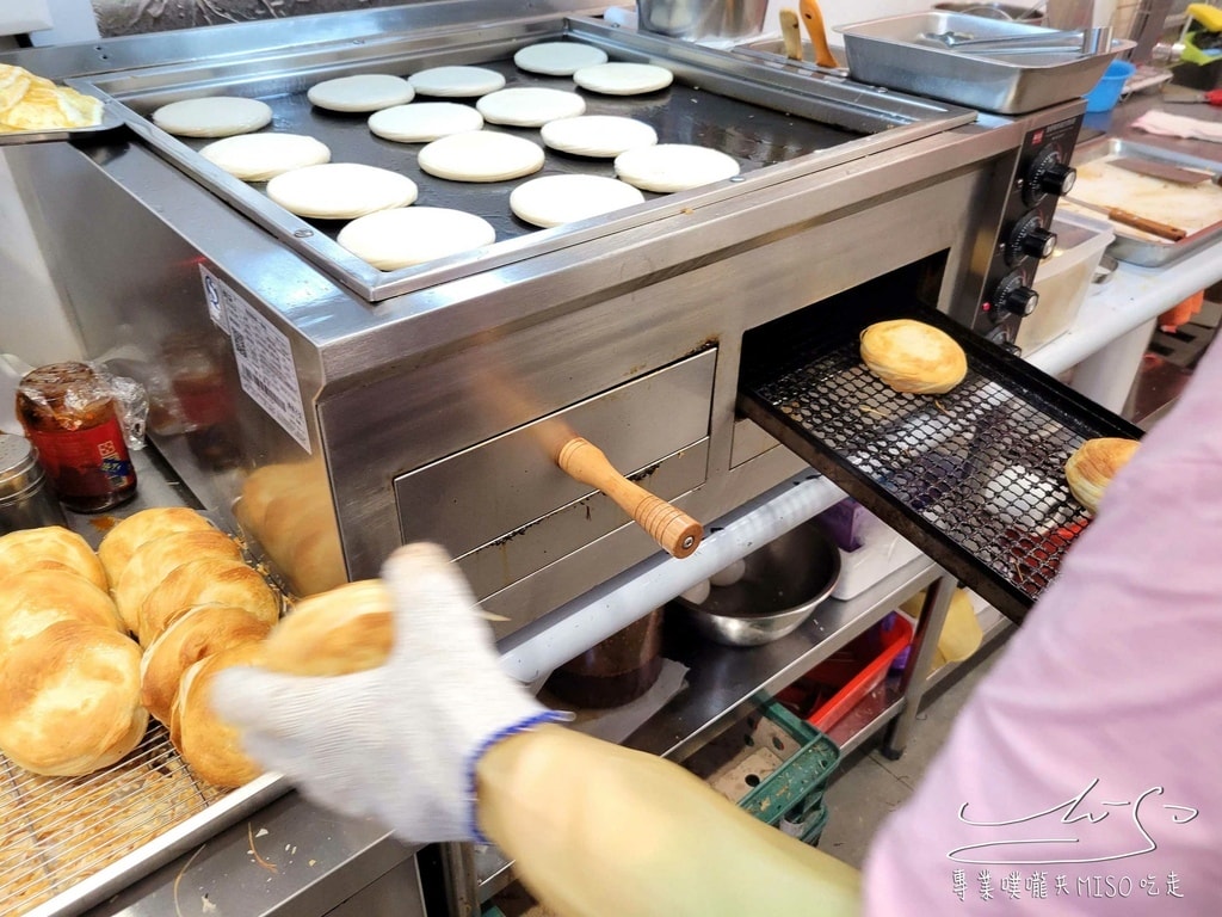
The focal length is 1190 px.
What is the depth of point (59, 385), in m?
1.01
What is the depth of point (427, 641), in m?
0.70
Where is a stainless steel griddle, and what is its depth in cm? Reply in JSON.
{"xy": [677, 115], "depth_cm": 118.7}
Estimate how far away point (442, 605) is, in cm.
70.6
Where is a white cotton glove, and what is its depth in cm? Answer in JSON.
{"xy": [394, 711], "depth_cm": 70.5}
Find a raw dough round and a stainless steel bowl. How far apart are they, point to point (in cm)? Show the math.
Raw dough round: at (414, 235), depth: about 88.0 cm
Stainless steel bowl: at (770, 591), depth: about 147.0 cm
Gap across the image: about 47.3 cm
Depth gap = 147.0 - 88.0 = 59.0 cm
Distance = sqrt(gap across the image^2 + depth gap^2) = sqrt(47.3^2 + 59.0^2) = 75.6 cm
